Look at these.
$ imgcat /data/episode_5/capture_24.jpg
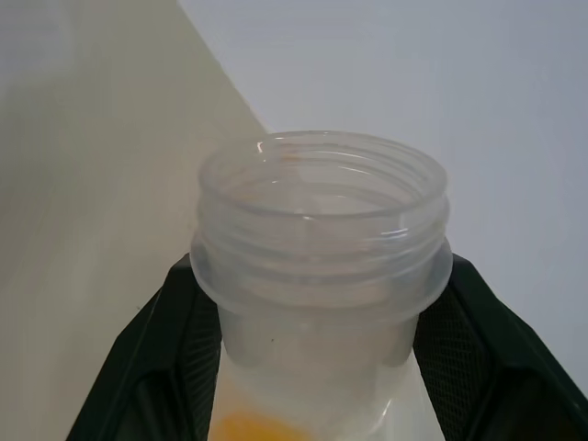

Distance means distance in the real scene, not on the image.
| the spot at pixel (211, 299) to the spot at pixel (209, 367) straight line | 0.6 in |
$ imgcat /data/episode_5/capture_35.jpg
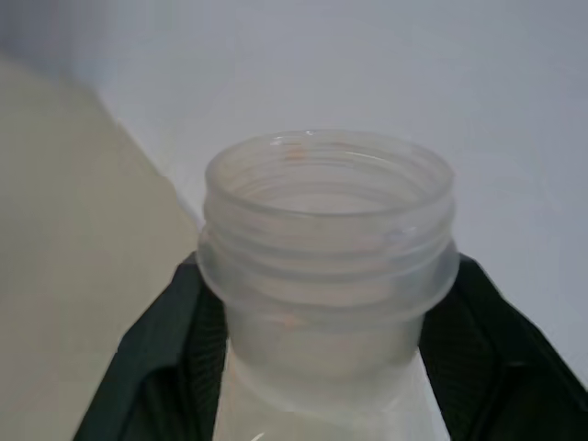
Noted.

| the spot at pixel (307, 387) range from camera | 3.1 in |
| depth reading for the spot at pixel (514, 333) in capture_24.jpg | 2.4 in |
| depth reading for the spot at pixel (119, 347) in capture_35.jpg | 2.5 in |
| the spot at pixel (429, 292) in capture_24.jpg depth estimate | 2.7 in |
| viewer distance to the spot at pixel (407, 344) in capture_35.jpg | 3.0 in |
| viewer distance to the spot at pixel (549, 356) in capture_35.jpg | 2.4 in |
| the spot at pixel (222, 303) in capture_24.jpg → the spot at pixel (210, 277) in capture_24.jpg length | 0.2 in |
